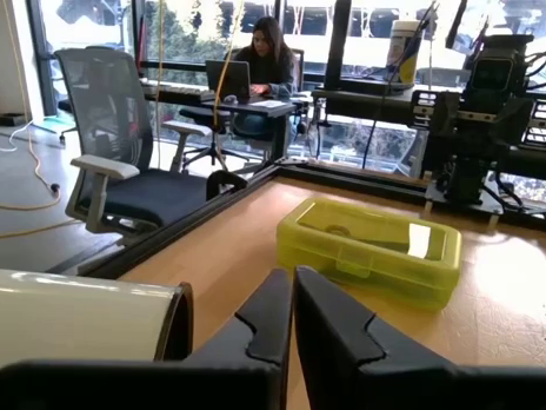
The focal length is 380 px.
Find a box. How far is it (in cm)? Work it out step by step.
Location: (386, 252)
Endpoints: (278, 226), (459, 273)
Size in the image = sqrt((459 - 278)^2 + (273 - 226)^2) = 187 px
Actual size ≈ 20.6 cm
Depth = focal length * actual size / size in the image = 380 * 20.6 / 187 = 41.9 cm
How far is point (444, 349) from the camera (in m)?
0.368
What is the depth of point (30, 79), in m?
4.385
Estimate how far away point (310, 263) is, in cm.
47.9
